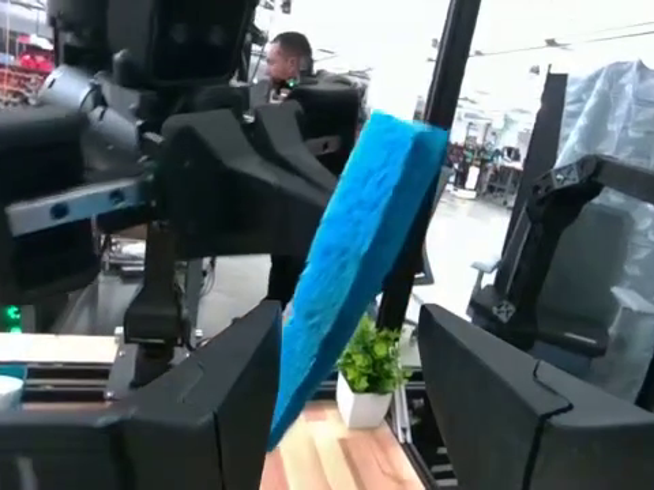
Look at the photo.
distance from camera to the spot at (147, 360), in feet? 2.1 ft
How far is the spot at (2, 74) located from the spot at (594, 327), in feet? 16.8 ft
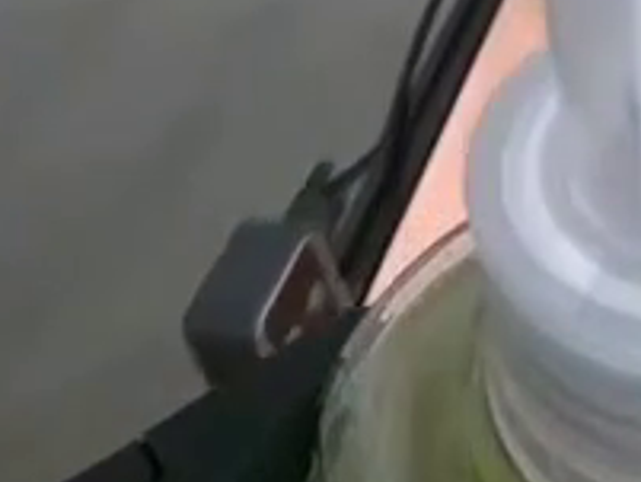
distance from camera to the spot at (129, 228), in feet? 5.9 ft
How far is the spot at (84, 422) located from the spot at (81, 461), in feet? 0.2 ft
